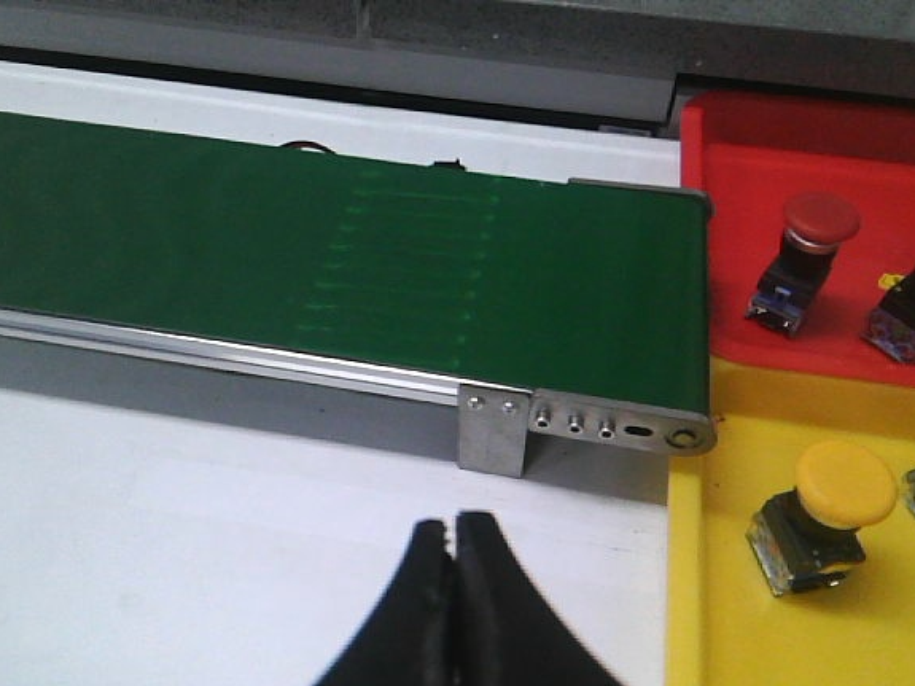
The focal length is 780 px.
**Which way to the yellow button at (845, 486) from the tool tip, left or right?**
Right

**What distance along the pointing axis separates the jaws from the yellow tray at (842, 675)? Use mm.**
Roughly 169 mm

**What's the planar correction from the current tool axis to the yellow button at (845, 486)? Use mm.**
Right by 149 mm, down by 80 mm

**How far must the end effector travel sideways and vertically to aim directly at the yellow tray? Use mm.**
Right by 162 mm, down by 168 mm

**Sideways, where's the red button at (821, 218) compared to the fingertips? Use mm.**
Right by 186 mm

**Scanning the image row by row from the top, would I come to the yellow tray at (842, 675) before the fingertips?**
No

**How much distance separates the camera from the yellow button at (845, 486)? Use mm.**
Roughly 304 mm

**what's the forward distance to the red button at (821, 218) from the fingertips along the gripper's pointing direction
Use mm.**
Roughly 307 mm

